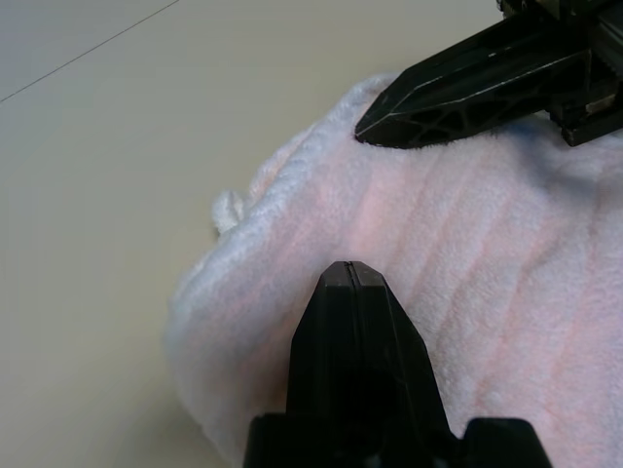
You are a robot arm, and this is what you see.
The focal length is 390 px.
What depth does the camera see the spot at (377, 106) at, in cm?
around 16.0 centimetres
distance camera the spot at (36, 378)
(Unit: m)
around 0.156 metres
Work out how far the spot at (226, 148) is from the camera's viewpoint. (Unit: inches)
around 8.8 inches
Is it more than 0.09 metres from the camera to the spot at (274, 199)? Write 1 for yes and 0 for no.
1
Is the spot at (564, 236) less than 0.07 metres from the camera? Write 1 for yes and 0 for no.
0
